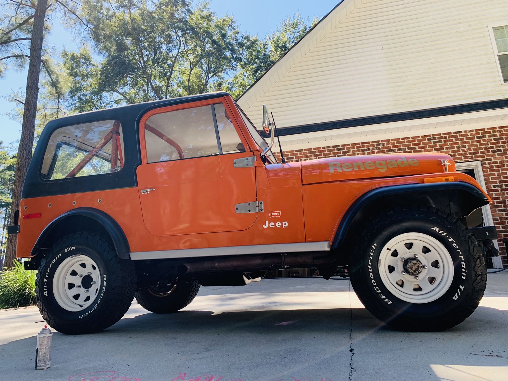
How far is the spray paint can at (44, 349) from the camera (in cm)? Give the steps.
Edges: (45, 324), (42, 369)
True span ≈ 32.5 cm
Span in the image = √((45 − 42)² + (369 − 324)²) = 45 px
Focal length ≈ 370 px
Depth = focal length × true span / span in the image = 370 × 32.5 / 45 = 267.2 cm
